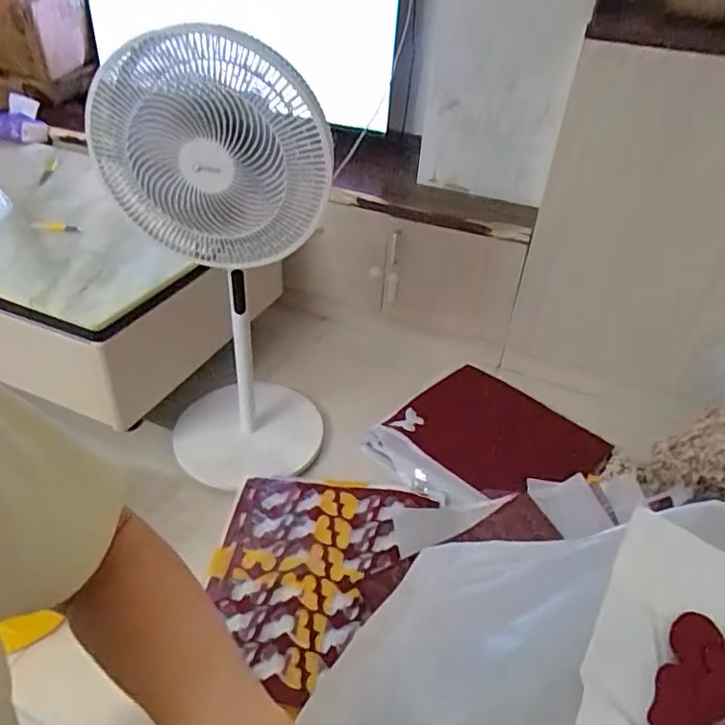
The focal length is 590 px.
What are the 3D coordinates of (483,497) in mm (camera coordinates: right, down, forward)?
(261, 292, 1274)

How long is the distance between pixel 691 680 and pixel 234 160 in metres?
0.812

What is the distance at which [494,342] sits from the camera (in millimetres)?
1649

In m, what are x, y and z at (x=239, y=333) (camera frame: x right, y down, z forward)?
(-0.259, -0.062, 1.248)

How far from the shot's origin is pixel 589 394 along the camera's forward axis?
1604 millimetres

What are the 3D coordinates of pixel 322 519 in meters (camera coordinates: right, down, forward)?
(-0.082, 0.322, 1.209)

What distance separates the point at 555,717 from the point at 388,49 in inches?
62.02

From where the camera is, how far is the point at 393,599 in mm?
472

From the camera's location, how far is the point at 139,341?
4.530ft

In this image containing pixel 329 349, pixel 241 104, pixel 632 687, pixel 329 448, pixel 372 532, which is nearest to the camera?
pixel 632 687

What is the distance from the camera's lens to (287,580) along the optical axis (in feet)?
3.638

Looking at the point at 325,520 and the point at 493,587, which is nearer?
the point at 493,587

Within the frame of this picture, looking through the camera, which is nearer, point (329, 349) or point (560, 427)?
point (560, 427)

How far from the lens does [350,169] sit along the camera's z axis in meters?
1.662

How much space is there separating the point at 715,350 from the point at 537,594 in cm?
120.4

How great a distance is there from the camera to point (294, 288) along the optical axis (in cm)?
175.3

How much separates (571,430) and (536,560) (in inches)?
44.18

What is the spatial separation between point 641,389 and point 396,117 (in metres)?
1.088

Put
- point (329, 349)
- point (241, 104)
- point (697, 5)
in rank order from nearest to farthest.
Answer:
1. point (241, 104)
2. point (697, 5)
3. point (329, 349)

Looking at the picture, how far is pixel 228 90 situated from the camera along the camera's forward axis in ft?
2.691

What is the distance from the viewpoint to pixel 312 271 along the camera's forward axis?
5.581ft

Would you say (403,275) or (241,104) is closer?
(241,104)

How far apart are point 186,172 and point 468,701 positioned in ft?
2.624
